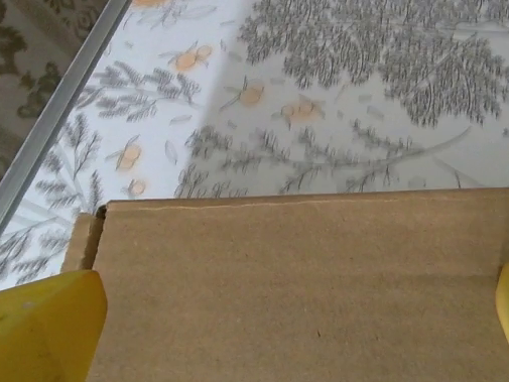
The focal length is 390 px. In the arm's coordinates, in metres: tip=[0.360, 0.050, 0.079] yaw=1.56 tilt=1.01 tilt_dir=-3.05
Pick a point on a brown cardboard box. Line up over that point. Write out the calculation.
Brown cardboard box: pixel (368, 288)
Where the gripper would land: (307, 296)
Gap right in the image ≈ 0.016 m
Gap up in the image ≈ 0.001 m
Image right, in the arm's axes = (cos(yaw), sin(yaw)) = (cos(1.56), sin(1.56)) = (0.011, 1.000)
Image up, in the arm's axes = (-sin(yaw), cos(yaw)) = (-1.000, 0.011)
Move = gap right * image right + gap up * image up = 0.016 * (0.011, 1.000) + 0.001 * (-1.000, 0.011) = (-0.001, 0.016) m
Target = tip + move = (0.360, 0.050) + (-0.001, 0.016) = (0.359, 0.066) m
Distance to move = sqrt((-0.001)^2 + 0.016^2) = 0.016 m
Already lined up (within 0.02 m)? 0.016 < 0.02, so yes
